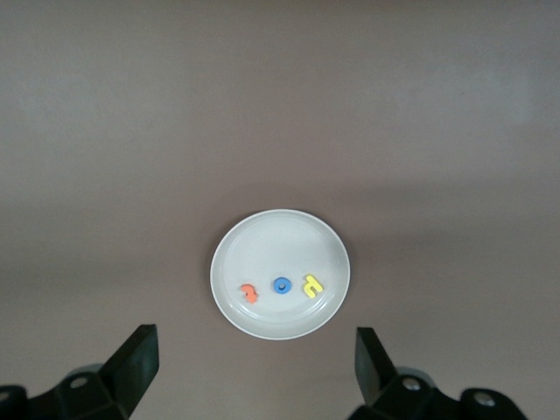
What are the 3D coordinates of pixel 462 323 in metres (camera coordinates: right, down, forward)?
(0.292, 0.181, 0.544)

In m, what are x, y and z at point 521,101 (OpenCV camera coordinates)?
(0.339, -0.156, 0.474)

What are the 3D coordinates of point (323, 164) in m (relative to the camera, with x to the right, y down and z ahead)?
(0.057, -0.066, 0.472)

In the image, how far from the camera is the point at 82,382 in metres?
0.105

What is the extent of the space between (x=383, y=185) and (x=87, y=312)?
1.541ft

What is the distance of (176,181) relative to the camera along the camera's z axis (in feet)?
1.517

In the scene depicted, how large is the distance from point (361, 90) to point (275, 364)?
43.0 cm

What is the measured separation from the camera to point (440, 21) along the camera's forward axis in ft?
1.455

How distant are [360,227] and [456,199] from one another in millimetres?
149

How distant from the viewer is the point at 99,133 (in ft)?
1.448

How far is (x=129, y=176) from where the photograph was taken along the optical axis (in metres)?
0.456

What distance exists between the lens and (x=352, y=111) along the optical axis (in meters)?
0.460

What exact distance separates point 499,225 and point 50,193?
64.8 centimetres

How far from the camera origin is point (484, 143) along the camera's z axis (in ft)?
1.584

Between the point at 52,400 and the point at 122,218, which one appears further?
the point at 122,218

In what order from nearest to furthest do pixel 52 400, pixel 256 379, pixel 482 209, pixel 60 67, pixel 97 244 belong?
pixel 52 400 → pixel 60 67 → pixel 97 244 → pixel 482 209 → pixel 256 379

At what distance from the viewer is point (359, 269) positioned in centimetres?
51.0

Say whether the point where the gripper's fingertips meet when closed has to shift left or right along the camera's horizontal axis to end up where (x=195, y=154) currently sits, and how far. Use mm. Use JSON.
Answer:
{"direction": "left", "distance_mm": 106}

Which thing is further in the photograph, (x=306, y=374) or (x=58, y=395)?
(x=306, y=374)

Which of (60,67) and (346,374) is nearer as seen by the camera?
(60,67)

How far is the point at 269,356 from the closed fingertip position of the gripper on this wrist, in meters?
0.405

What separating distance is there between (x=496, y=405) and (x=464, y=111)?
1.536ft

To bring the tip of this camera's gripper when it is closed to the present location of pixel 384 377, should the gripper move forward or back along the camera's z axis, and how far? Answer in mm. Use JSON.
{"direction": "back", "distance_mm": 51}

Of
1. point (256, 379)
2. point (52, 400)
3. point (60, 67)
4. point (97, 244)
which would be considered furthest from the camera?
point (256, 379)

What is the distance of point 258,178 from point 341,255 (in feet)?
0.530

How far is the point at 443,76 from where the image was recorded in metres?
0.459

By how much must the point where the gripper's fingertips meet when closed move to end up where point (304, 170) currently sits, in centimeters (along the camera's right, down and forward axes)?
(4.1, -11.7, 30.8)
